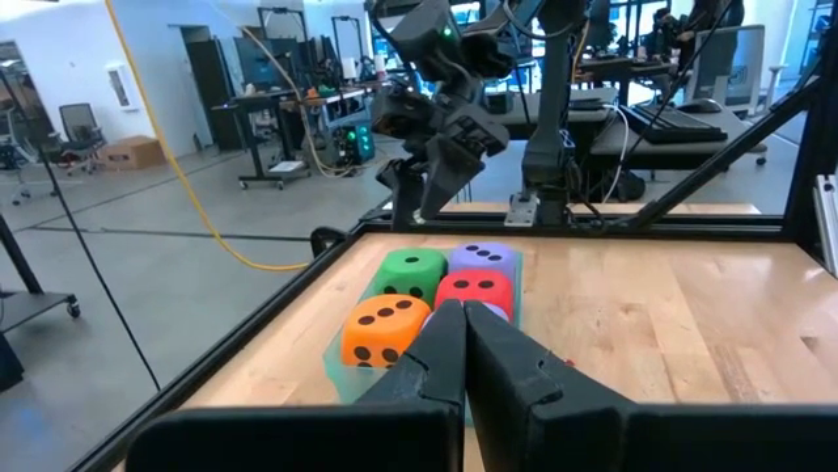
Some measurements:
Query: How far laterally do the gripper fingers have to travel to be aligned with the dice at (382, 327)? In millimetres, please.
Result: 49 mm left
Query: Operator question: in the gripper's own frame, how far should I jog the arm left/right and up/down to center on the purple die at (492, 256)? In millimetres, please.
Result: 75 mm right, then 142 mm down
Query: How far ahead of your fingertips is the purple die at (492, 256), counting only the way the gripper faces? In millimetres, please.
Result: 391 mm
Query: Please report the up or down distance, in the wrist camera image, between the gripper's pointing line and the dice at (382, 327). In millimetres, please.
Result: 161 mm down
